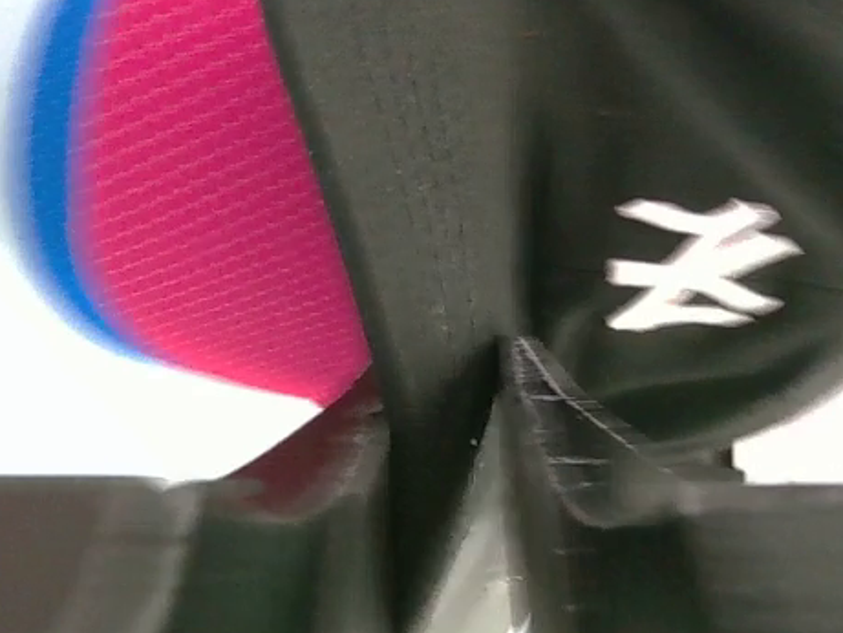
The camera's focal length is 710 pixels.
Moving the magenta cap seen at <220, 152> only sideways to close the gap with the peak seen at <421, 282>, does it go left or right?
A: right
B: left

A: right

In a camera coordinate system whose z axis points into the scene, would the peak seen at <421, 282> sit at a lower z than the magenta cap seen at <220, 152>?
A: yes
B: no

A: yes

A robot computes the horizontal offset from the peak seen at <421, 282> to the blue cap seen at <50, 172> in image pixels, with x increasing rightward. Is that offset positive or negative?
A: positive
B: negative

B: negative

If the magenta cap seen at <220, 152> and the blue cap seen at <50, 172> traded places in a tray, with the blue cap seen at <50, 172> moving to where the magenta cap seen at <220, 152> is, which way in the image would the blue cap seen at <50, 172> move, left or right?
A: right
B: left

A: right

Suppose the peak seen at <421, 282> and the blue cap seen at <50, 172> traded spots. Would the peak seen at <421, 282> then be nearer the camera than the blue cap seen at <50, 172>?
A: yes
B: no

B: no

